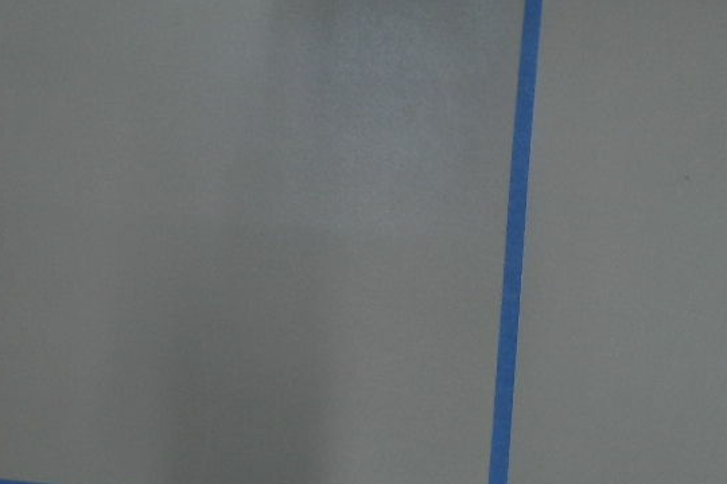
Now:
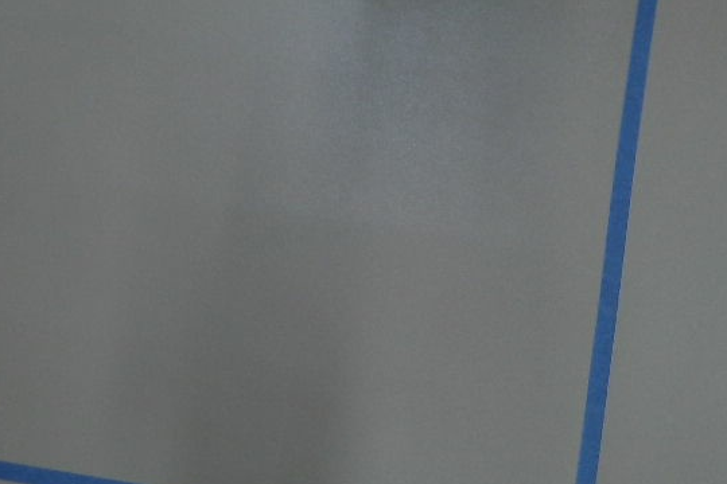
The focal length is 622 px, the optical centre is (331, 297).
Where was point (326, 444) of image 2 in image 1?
[251, 439]
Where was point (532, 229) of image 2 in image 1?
[436, 223]
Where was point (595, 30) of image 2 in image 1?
[486, 31]
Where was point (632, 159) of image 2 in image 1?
[526, 151]
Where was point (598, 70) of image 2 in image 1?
[491, 69]
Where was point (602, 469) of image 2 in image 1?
[514, 448]
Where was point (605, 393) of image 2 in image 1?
[512, 375]
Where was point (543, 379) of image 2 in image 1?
[453, 365]
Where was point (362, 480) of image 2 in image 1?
[287, 472]
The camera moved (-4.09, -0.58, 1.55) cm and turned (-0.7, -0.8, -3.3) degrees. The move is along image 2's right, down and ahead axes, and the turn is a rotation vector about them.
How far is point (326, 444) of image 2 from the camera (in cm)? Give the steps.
In image 1: (251, 439)
Lens distortion: small
Without the rotation = (251, 439) rotated by (0.7, 0.8, 3.3) degrees = (252, 426)
Parallax in x = 252 − 326 = -74 px
Pixels from centre = 252 − 331 = -79 px
Depth = (focal length × move right − pixels from centre × move ahead) ÷ parallax = (622 × (-4.09) − (-79) × 1.55) ÷ (-74) = (-2543.98 − (-122.45)) ÷ (-74) = -2421.53 ÷ (-74) = 32.7 cm
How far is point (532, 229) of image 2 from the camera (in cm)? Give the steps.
In image 1: (436, 223)
Lens distortion: small
Without the rotation = (436, 223) rotated by (0.7, 0.8, 3.3) degrees = (449, 222)
Parallax in x = 449 − 532 = -83 px
Pixels from centre = 449 − 331 = 118 px
Depth = (focal length × move right − pixels from centre × move ahead) ÷ parallax = (622 × (-4.09) − 118 × 1.55) ÷ (-83) = (-2543.98 − 182.9) ÷ (-83) = -2726.88 ÷ (-83) = 32.9 cm
